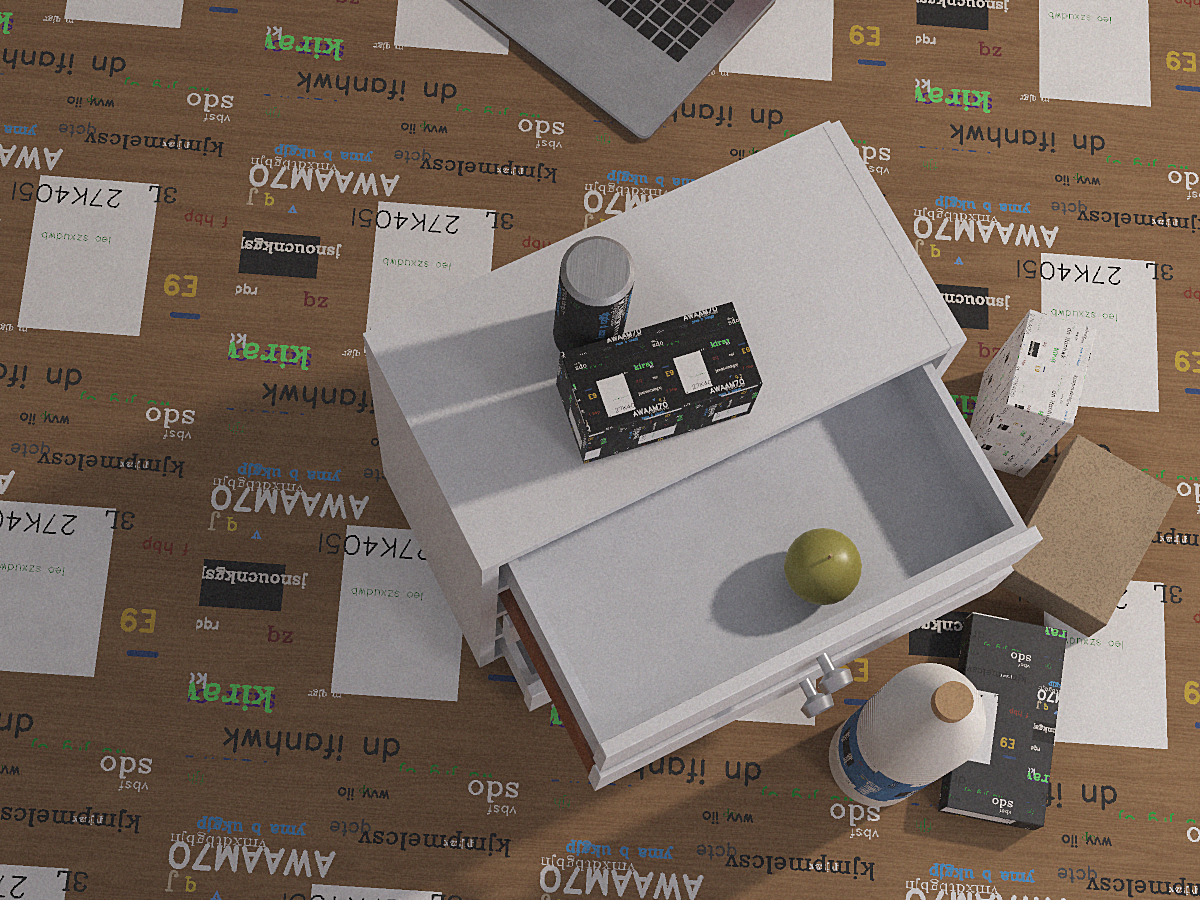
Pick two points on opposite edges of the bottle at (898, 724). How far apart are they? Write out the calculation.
Real span ≈ 8.6 cm
Edge pixels: (877, 692), (935, 780)
Span in pixels = √((935 - 877)² + (780 - 692)²) = 105 px
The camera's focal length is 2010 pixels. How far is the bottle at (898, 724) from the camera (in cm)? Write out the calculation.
Distance from the camera = focal length × real span / span in pixels = 2010 × 8.6 / 105 = 164.6 cm
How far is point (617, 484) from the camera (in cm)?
150.2
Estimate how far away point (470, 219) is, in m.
1.968
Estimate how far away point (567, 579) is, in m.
1.570
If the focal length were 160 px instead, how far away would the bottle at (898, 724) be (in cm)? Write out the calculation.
Distance from the camera = focal length × real span / span in pixels = 160 × 8.6 / 105 = 13.1 cm
